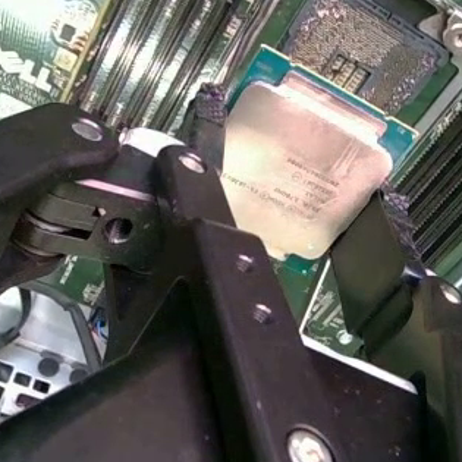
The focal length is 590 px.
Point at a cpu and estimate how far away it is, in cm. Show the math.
Pixel: (299, 166)
Edge pixels: (226, 116), (363, 206)
Size in the image = sqrt((363 - 226)^2 + (206 - 116)^2) = 164 px
Real size: about 4.2 cm
Distance = focal length * real size / size in the image = 590 * 4.2 / 164 = 15.1 cm
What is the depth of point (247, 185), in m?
0.15
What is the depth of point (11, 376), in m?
0.29
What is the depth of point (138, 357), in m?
0.07
